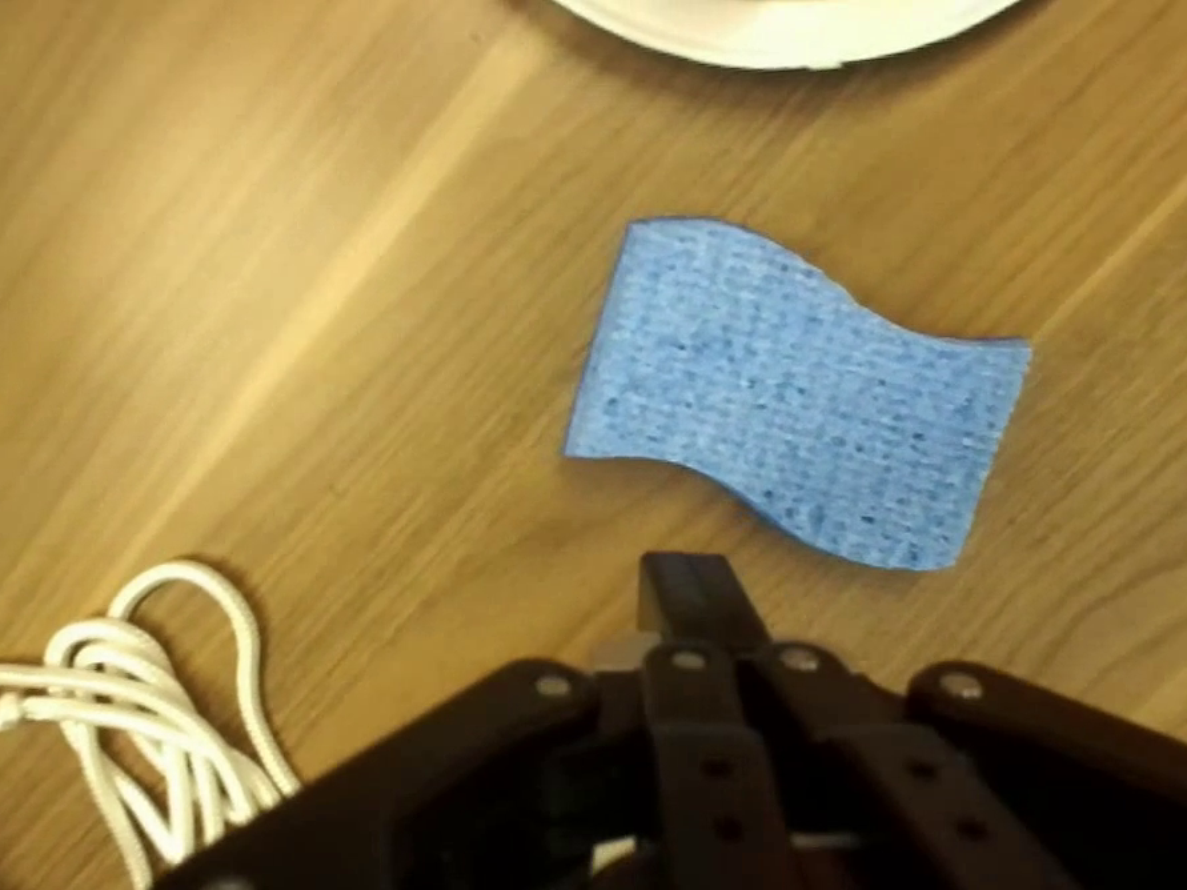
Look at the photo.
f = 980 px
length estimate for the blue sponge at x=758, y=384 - 0.111 m
